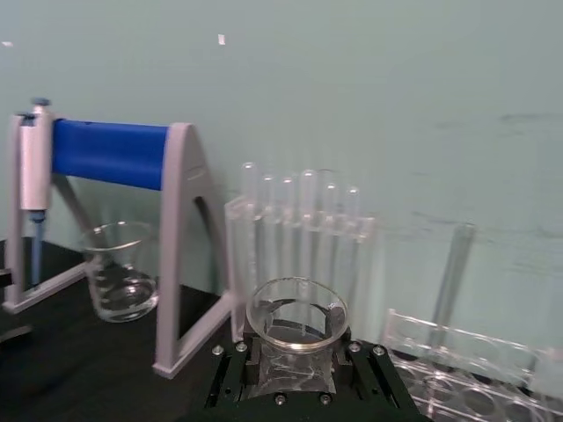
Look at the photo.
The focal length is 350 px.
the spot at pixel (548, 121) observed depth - 0.285 m
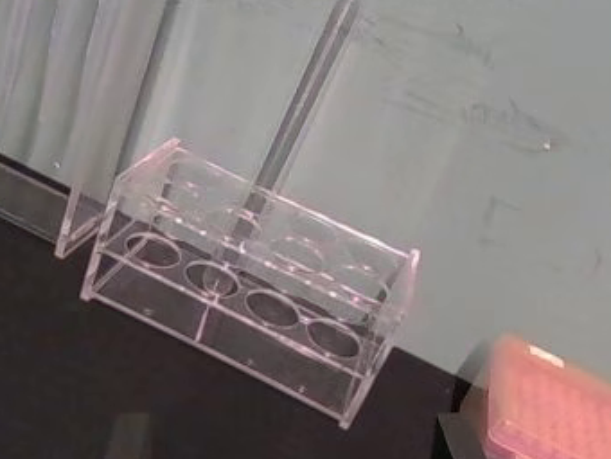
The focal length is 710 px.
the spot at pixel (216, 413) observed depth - 0.337 m
